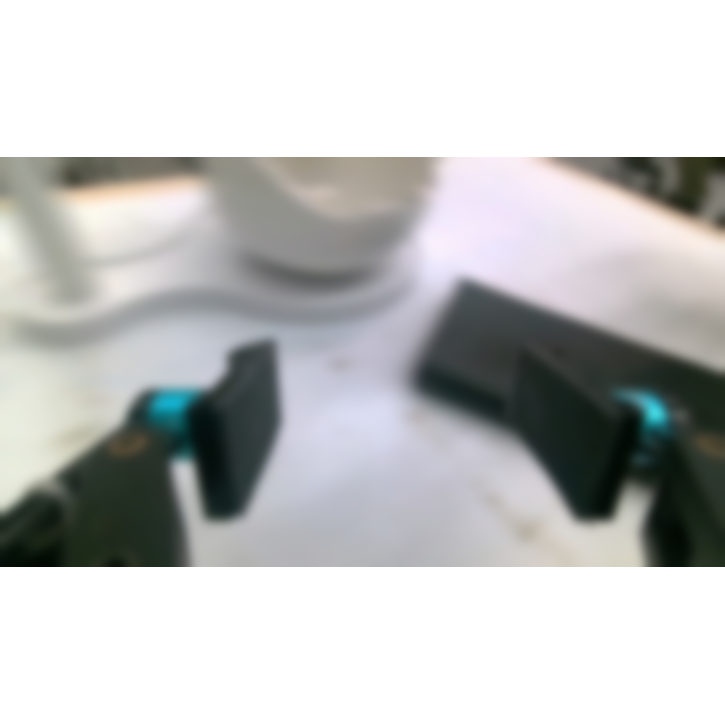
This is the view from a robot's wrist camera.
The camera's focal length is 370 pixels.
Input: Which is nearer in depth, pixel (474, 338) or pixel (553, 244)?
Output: Pixel (474, 338).
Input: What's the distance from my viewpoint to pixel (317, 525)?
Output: ~0.146 metres.
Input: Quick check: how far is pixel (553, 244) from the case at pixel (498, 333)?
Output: ~0.189 metres.
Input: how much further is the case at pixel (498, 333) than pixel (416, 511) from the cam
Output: ~0.065 metres.
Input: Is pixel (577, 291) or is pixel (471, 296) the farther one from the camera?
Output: Pixel (577, 291).
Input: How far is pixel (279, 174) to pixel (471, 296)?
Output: ~0.138 metres.
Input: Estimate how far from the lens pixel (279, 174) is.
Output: ~0.167 metres.
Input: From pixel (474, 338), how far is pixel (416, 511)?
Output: ~0.104 metres.
